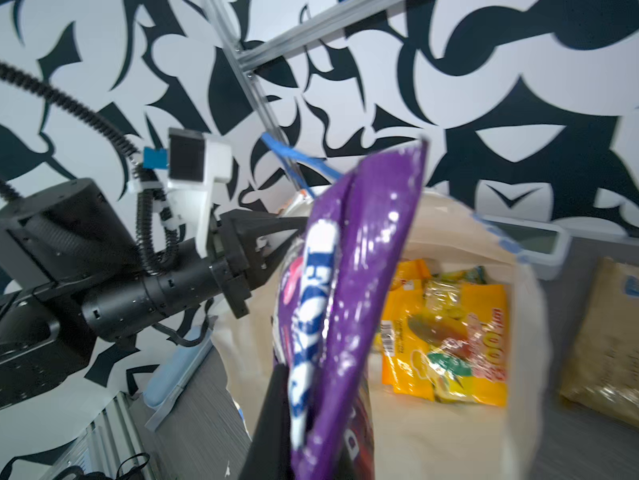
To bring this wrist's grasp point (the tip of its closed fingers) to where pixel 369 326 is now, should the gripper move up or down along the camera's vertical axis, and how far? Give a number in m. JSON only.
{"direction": "up", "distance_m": 0.034}

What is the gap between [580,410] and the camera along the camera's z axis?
313mm

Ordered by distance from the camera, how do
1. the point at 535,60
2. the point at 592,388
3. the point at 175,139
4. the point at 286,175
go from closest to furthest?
the point at 175,139
the point at 592,388
the point at 535,60
the point at 286,175

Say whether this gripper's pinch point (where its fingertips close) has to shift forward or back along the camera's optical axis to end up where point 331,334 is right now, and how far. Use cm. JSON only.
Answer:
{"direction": "back", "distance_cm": 3.3}

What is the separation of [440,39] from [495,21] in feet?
0.246

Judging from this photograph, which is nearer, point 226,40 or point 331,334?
point 331,334

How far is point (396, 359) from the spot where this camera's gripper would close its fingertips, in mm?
293

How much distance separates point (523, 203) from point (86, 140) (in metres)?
0.883

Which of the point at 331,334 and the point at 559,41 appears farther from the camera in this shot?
the point at 559,41

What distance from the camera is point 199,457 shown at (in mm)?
473

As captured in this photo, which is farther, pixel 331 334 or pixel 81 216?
pixel 81 216

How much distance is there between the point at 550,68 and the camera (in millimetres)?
381

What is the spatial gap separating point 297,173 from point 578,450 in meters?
0.774

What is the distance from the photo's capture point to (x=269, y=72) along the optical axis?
68.0cm

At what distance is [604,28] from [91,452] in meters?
1.102

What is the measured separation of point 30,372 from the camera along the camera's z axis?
206 millimetres

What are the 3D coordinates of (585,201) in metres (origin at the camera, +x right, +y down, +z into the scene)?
(0.457, -0.061, 0.459)

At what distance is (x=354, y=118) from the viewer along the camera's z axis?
2.057 ft

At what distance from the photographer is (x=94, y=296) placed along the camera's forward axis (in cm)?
21.6

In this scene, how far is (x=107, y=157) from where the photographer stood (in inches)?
22.55

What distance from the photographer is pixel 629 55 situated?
0.330 metres

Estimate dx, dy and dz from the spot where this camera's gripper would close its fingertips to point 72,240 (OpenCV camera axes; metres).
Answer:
(-0.173, -0.051, 0.092)

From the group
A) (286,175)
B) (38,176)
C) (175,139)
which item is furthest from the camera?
(286,175)

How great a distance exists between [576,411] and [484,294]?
0.168m

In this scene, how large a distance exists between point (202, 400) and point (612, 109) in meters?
0.821

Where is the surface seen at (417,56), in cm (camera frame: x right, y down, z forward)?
(17.0, -29.6, 46.5)

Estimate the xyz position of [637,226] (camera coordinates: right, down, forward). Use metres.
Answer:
(0.517, -0.021, 0.435)
